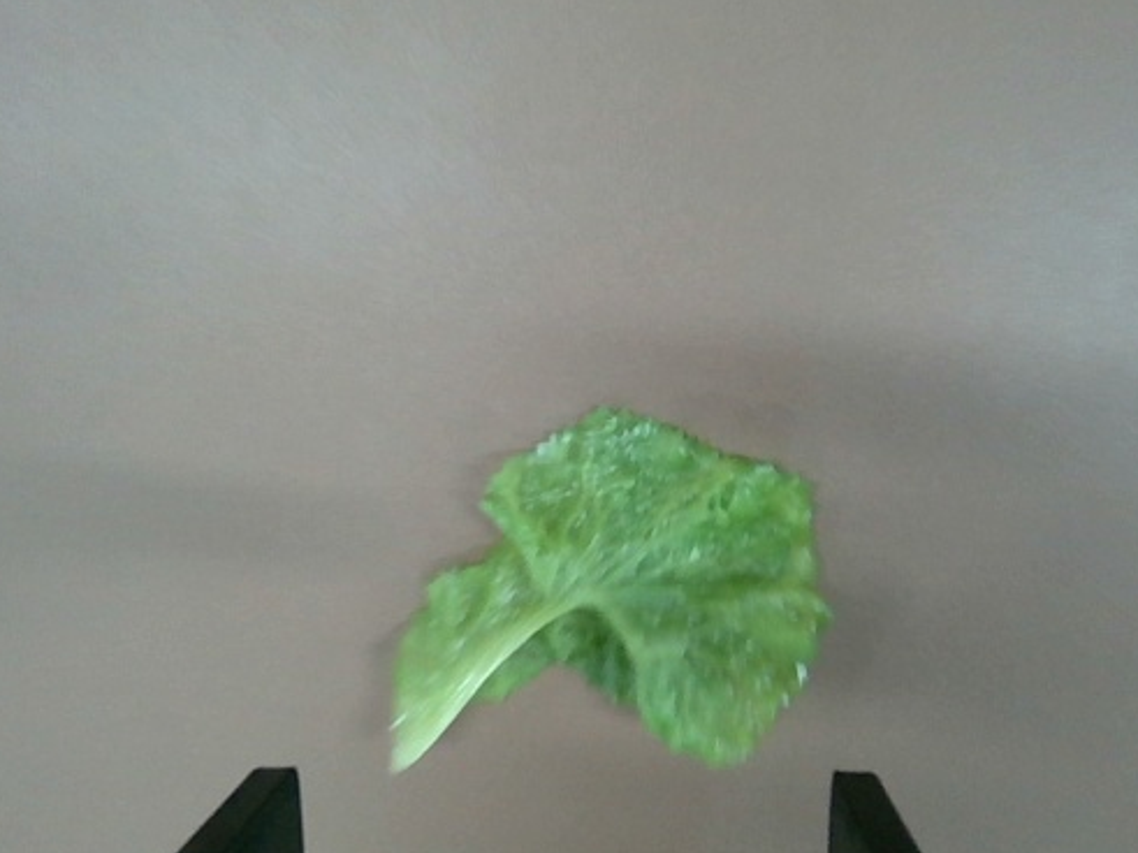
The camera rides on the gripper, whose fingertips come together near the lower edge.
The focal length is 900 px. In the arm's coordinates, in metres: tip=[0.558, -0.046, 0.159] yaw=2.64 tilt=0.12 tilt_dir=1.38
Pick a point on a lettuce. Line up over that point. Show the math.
Lettuce: pixel (640, 601)
Spot straight below the gripper: (575, 573)
Offset right in the image ≈ 0.022 m
Offset up in the image ≈ -0.009 m
Image right, in the arm's axes = (cos(yaw), sin(yaw)) = (cos(2.64), sin(2.64)) = (-0.877, 0.481)
Image up, in the arm's axes = (-sin(yaw), cos(yaw)) = (-0.481, -0.877)
Move = offset right × image right + offset up × image up = 0.022 × (-0.877, 0.481) + (-0.009) × (-0.481, -0.877) = (-0.015, 0.018) m
Target = tip + move = (0.558, -0.046) + (-0.015, 0.018) = (0.543, -0.028) m
Length of the move = √((-0.015)² + 0.018²) = 0.023 m
Lined up before the move (within 0.02 m)? 0.023 ≥ 0.02, so no
